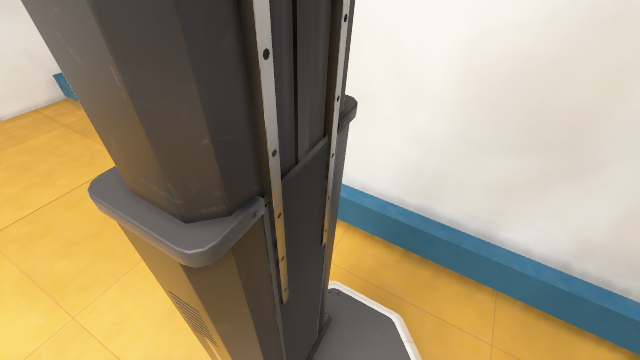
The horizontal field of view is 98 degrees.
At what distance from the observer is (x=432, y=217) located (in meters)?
1.103

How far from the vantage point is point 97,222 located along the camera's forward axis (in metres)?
1.188

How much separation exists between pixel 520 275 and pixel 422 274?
30.9 cm

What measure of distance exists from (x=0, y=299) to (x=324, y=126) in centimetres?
134.6

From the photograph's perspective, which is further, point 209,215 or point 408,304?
point 408,304

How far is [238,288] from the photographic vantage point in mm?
216

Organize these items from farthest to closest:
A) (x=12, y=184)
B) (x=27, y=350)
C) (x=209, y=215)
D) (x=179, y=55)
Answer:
(x=12, y=184), (x=27, y=350), (x=209, y=215), (x=179, y=55)

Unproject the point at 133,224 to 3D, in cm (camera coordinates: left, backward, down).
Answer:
(11.3, -17.0, 2.7)

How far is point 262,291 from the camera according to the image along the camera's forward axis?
10.02 inches

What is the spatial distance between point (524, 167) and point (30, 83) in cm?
264.7

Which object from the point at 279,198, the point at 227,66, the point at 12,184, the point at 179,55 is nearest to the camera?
the point at 179,55

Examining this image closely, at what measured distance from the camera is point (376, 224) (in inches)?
43.56

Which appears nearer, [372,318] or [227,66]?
[227,66]

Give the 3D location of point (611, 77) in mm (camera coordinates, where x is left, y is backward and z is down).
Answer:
(-647, -625, -227)

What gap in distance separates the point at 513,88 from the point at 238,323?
827 millimetres

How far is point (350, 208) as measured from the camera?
112.8 cm

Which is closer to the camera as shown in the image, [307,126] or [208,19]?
[208,19]

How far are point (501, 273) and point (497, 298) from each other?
14.2 centimetres

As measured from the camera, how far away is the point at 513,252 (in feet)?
3.121

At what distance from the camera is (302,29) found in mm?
166

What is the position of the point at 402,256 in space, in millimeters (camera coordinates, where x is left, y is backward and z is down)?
(-331, -1130, 307)

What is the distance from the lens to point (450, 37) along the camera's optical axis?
2.396 ft

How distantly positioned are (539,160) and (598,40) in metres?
0.311
